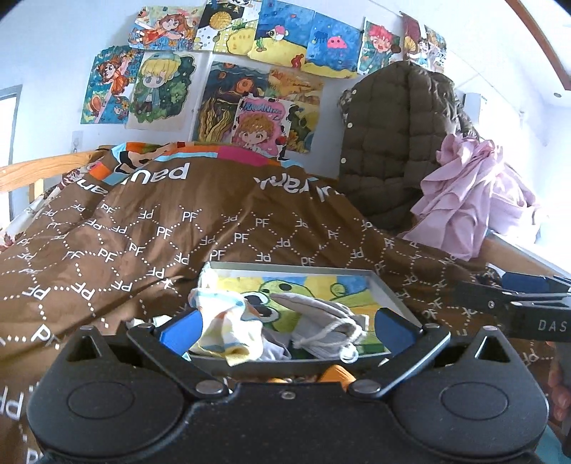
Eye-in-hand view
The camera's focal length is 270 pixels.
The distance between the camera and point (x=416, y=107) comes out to 72.7 cm.
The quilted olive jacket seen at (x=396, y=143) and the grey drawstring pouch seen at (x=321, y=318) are 70.6 cm apart.
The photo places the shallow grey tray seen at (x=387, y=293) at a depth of 49.9 cm.
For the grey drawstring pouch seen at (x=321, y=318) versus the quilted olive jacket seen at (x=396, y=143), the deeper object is the quilted olive jacket.
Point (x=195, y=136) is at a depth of 101.7 cm.
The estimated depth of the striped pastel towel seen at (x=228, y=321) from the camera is 31.1 cm.
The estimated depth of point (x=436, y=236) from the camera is 57.9 cm.
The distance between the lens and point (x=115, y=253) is 39.8 cm.
